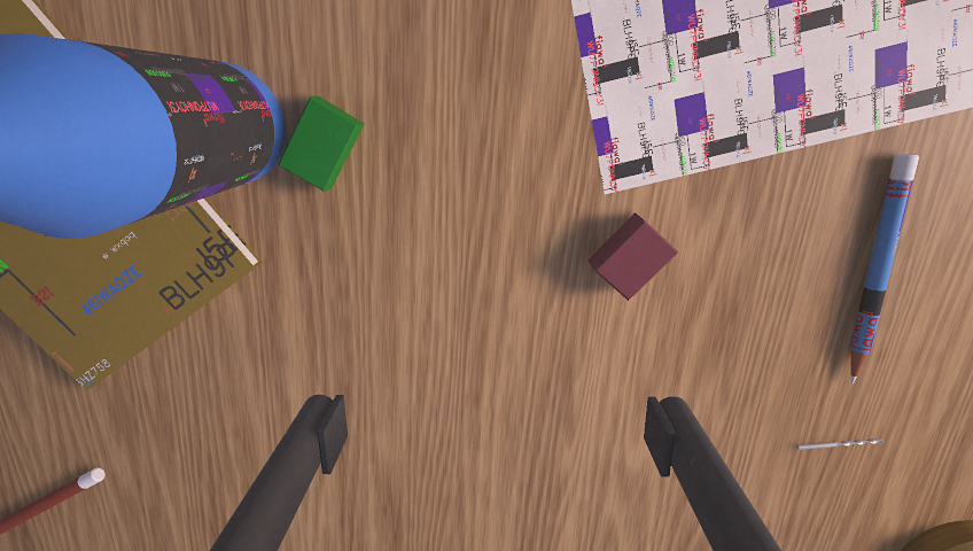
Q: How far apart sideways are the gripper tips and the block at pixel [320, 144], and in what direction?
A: Left: 9.1 centimetres
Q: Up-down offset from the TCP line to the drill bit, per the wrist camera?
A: Down: 13.0 centimetres
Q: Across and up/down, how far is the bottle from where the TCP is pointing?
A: Left: 11.7 centimetres, up: 7.3 centimetres
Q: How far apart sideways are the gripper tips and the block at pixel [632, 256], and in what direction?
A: Right: 7.5 centimetres
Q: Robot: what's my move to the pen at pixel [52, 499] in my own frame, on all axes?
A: Left: 30.0 centimetres, down: 17.2 centimetres, forward: 16.0 centimetres
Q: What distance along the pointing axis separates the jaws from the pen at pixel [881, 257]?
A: 16.4 centimetres
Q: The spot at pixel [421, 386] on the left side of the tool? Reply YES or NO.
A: YES
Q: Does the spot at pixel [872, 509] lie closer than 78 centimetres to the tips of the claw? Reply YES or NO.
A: YES
